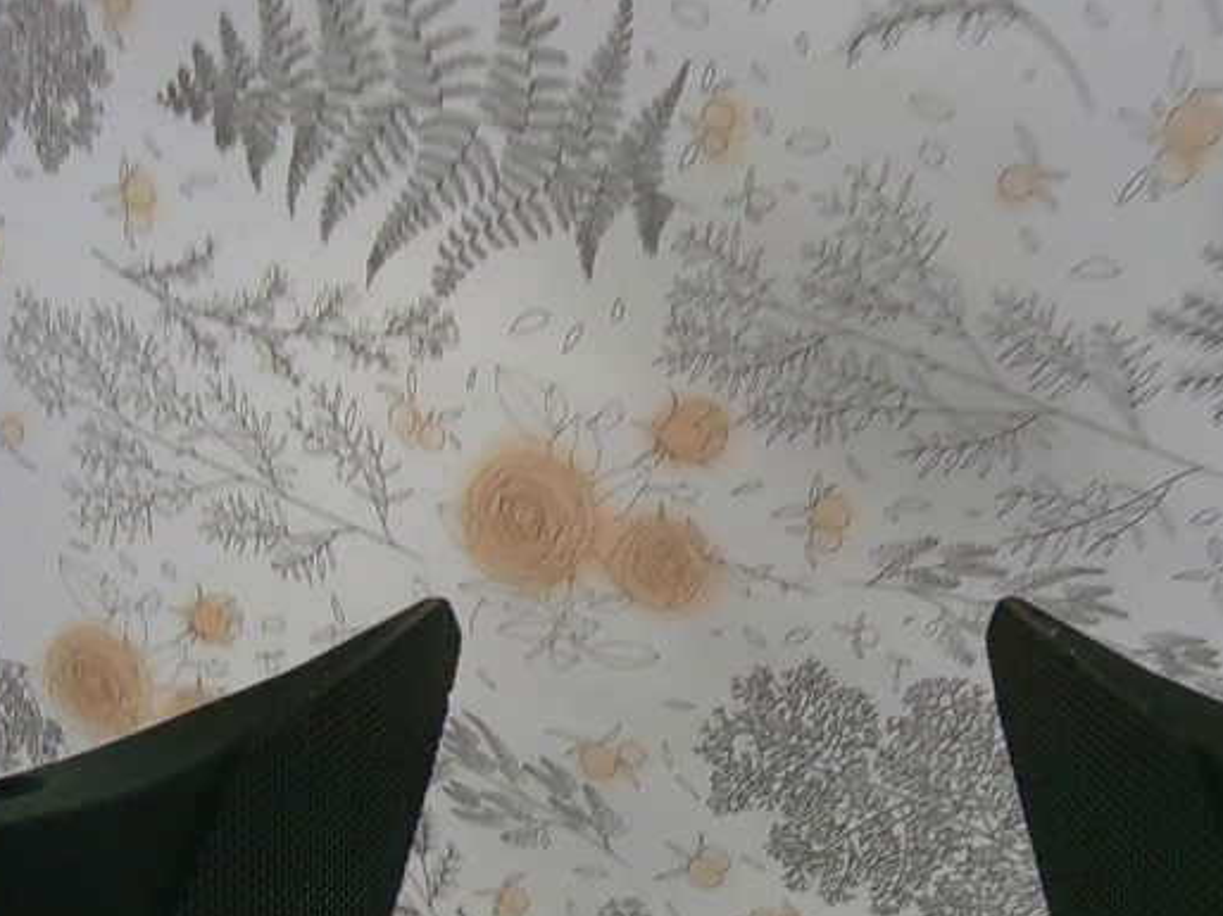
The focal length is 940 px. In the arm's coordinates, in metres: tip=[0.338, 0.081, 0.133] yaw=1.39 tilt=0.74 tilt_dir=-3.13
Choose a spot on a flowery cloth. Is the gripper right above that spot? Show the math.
Flowery cloth: at (715, 298)
Spot straight below the gripper: (797, 505)
Error right in the image ≈ -0.022 m
Error up in the image ≈ 0.056 m
Image right, in the arm's axes = (cos(yaw), sin(yaw)) = (cos(1.39), sin(1.39)) = (0.180, 0.984)
Image up, in the arm's axes = (-sin(yaw), cos(yaw)) = (-0.984, 0.180)
Move = error right · image right + error up · image up = -0.022 · (0.180, 0.984) + 0.056 · (-0.984, 0.180) = (-0.059, -0.012) m
Target = tip + move = (0.338, 0.081) + (-0.059, -0.012) = (0.279, 0.069) m
Length of the move = √((-0.059)² + (-0.012)²) = 0.060 m
Lined up (within 0.02 m)? 0.060 ≥ 0.02, so no
